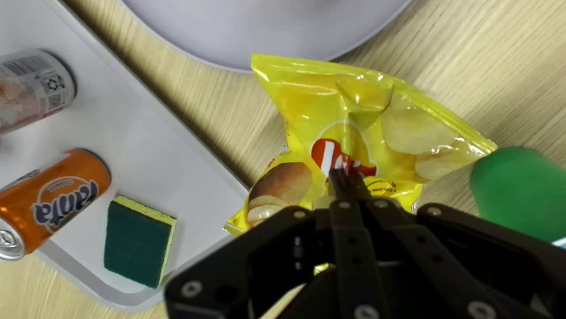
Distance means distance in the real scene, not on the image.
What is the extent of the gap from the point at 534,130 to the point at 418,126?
14.6 centimetres

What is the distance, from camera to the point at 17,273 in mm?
472

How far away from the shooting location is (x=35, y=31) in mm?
280

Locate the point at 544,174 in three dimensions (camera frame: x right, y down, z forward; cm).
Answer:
(16.8, 1.0, 21.1)

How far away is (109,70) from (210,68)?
9.2 cm

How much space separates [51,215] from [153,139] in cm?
10.3

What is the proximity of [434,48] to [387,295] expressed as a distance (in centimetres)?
19.9

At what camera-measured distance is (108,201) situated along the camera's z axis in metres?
0.361

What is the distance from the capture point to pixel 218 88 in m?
0.277

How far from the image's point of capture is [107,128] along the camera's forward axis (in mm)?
314

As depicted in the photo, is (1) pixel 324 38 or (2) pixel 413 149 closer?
(2) pixel 413 149

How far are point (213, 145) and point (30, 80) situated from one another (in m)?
0.148

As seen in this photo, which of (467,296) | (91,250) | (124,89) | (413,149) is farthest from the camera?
(91,250)

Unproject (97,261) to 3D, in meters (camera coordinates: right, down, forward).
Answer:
(-0.240, 0.130, 0.416)

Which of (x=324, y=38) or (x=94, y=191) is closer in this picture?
(x=324, y=38)

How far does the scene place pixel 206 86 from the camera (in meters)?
0.278

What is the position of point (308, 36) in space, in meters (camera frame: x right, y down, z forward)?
(0.017, -0.090, 0.237)

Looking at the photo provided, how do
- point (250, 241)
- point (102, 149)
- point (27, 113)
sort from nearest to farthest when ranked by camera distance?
point (250, 241)
point (27, 113)
point (102, 149)

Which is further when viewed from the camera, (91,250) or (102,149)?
(91,250)

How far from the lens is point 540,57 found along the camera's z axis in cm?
21.9

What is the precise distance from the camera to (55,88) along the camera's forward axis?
272 millimetres

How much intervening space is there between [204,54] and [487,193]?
0.236m

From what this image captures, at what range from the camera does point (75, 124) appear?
0.320 metres
